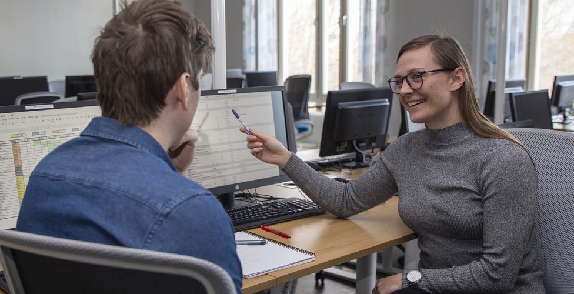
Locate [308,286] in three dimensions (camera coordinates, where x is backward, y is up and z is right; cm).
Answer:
(-308, -77, 12)

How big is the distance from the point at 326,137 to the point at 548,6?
3.24 metres

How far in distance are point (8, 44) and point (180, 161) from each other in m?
5.76

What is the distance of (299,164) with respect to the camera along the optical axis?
1.81 m

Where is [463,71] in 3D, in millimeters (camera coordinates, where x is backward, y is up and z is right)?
(-1619, 218, 510)

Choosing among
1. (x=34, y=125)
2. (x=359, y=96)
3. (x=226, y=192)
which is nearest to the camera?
(x=34, y=125)

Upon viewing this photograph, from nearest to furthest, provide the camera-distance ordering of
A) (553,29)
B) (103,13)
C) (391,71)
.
(553,29) → (391,71) → (103,13)

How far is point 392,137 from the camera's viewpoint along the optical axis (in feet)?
13.0

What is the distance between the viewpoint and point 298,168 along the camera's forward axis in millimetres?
1803

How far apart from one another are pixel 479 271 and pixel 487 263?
0.03m

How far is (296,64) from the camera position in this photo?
7.32 m

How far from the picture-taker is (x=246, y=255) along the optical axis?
148cm

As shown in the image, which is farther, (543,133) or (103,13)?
(103,13)

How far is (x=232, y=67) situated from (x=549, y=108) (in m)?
5.15

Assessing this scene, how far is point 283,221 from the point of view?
182 centimetres

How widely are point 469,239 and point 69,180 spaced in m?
1.12

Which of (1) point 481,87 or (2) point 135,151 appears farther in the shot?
(1) point 481,87

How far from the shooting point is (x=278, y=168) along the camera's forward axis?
79.9 inches

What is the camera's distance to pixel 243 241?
5.12 ft

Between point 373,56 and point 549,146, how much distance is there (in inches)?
178

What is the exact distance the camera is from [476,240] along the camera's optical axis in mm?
1555

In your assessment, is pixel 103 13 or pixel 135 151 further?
pixel 103 13

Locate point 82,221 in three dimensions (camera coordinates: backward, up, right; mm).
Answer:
(-814, -109, -298)
